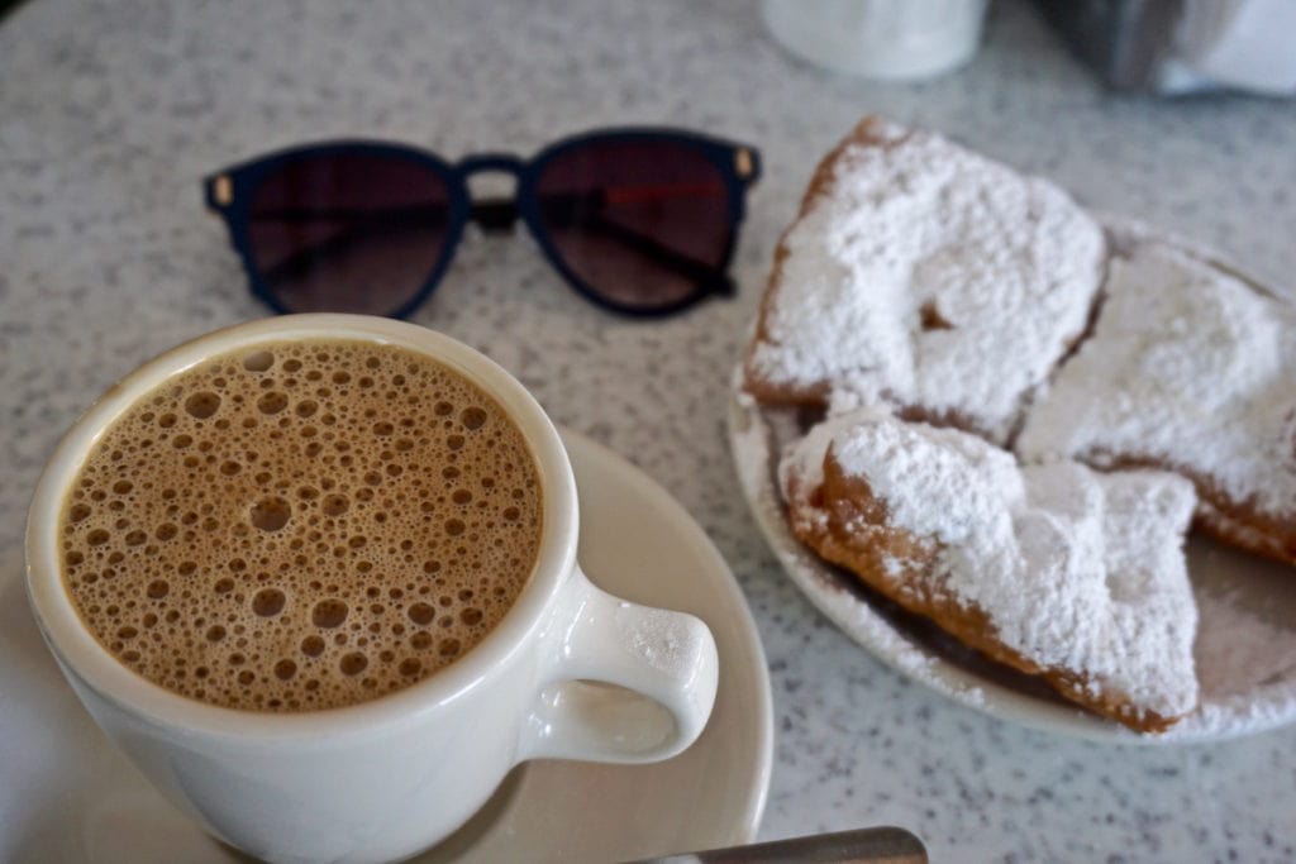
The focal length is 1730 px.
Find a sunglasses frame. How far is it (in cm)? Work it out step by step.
Pixel: (525, 201)
Opposite edges: (206, 201), (743, 201)
Span in pixels = 743 - 206 = 537 px
Physical span: about 13.8 cm
Distance from the camera = focal length * physical span / span in pixels = 1730 * 13.8 / 537 = 44.5 cm
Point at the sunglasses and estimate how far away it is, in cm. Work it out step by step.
Pixel: (425, 206)
Opposite edges: (227, 225), (741, 210)
Span in pixels = sqrt((741 - 227)^2 + (225 - 210)^2) = 514 px
Physical span: about 13.3 cm
Distance from the camera = focal length * physical span / span in pixels = 1730 * 13.3 / 514 = 44.8 cm
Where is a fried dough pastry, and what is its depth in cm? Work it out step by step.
Pixel: (1010, 554)
Opposite edges: (789, 449), (1192, 640)
Span in pixels = sqrt((1192 - 789)^2 + (640 - 449)^2) = 446 px
Physical span: about 9.1 cm
Distance from the camera = focal length * physical span / span in pixels = 1730 * 9.1 / 446 = 35.3 cm
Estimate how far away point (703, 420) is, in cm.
41.8
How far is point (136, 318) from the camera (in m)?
0.427
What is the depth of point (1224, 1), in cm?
45.2
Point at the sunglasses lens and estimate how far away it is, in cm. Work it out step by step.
Pixel: (348, 230)
Opposite edges: (251, 244), (447, 218)
Span in pixels = sqrt((447 - 251)^2 + (244 - 218)^2) = 198 px
Physical span: about 5.1 cm
Distance from the camera = focal length * physical span / span in pixels = 1730 * 5.1 / 198 = 44.6 cm
